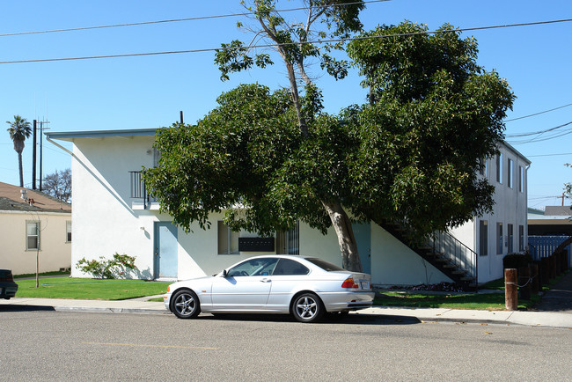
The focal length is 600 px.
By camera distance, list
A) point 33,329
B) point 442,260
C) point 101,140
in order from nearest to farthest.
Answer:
point 33,329 < point 442,260 < point 101,140

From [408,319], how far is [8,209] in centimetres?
2008

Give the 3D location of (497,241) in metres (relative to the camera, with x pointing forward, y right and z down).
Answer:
(23.45, 8.31, 1.99)

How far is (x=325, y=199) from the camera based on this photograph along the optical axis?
15.2 m

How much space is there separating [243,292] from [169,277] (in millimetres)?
11205

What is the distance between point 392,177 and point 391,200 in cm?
55

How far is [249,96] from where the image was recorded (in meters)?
17.3

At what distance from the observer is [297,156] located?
48.4 ft

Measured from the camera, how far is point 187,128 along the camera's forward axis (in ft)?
52.8

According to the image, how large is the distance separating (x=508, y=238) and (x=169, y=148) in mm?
16337

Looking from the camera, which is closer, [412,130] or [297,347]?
[297,347]

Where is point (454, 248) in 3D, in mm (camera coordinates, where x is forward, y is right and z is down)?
(19875, 5608, 1918)

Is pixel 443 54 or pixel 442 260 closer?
pixel 443 54

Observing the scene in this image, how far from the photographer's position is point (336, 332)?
35.4ft

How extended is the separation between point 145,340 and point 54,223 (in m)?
21.7

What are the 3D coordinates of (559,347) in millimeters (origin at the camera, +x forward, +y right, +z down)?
(9281, 4246, 2427)

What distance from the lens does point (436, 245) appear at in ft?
66.2

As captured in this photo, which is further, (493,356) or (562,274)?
(562,274)

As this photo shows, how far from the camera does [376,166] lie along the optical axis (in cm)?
1401

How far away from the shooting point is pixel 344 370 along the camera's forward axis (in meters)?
7.43

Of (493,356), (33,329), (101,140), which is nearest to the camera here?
(493,356)

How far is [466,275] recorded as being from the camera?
19422 millimetres

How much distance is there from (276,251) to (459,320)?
9858 mm
